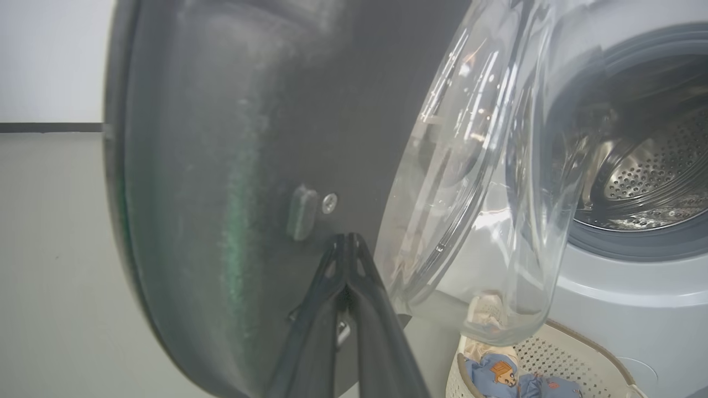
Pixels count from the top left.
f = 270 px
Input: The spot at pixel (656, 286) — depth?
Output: Roughly 15.9 inches from the viewpoint.
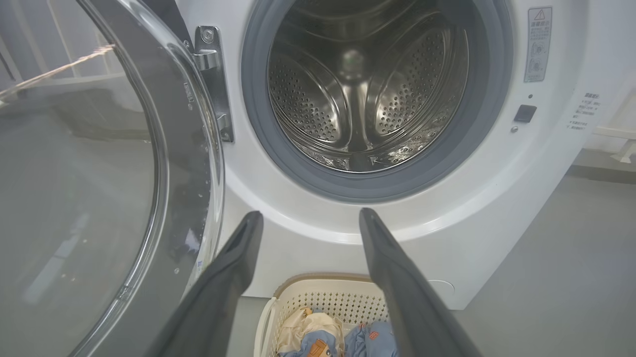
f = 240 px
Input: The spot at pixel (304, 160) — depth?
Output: Roughly 15.1 inches from the viewpoint.
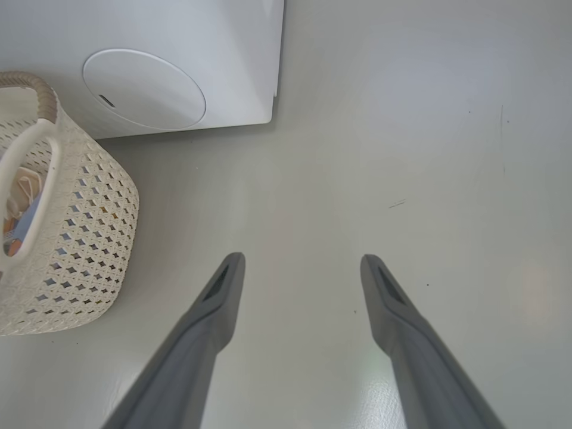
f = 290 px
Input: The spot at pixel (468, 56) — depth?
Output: Roughly 12.1 inches from the viewpoint.
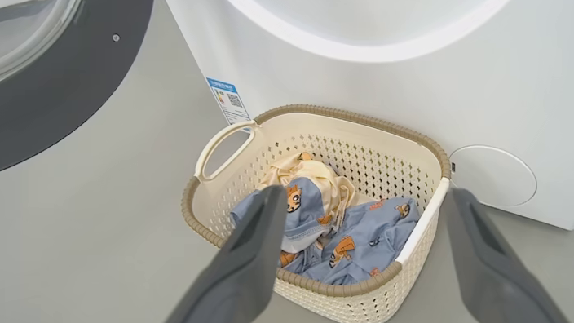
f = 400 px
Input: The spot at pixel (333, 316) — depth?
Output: Roughly 16.6 inches from the viewpoint.
